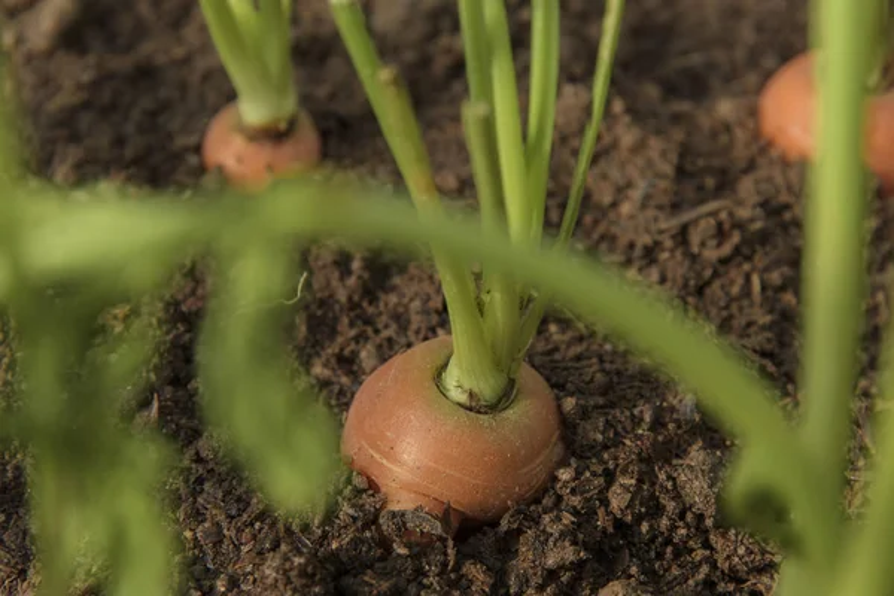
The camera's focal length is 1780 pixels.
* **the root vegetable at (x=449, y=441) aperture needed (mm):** 40
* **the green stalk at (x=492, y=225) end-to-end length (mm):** 48
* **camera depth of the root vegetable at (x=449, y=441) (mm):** 330
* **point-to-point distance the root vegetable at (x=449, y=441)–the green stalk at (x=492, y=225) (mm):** 45
